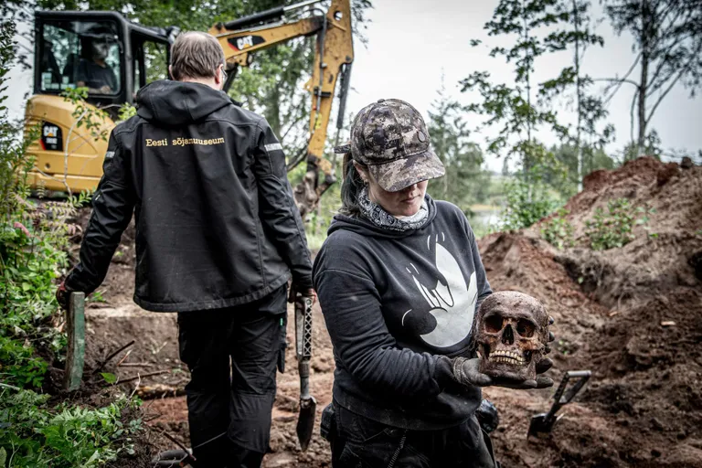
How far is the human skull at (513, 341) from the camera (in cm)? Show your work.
Edge pixels: (513, 290), (513, 380)
Real size ≈ 26.1 cm
Apparent size = 380 - 290 = 90 px
Focal length ≈ 510 px
Depth = focal length × real size / apparent size = 510 × 26.1 / 90 = 147.9 cm
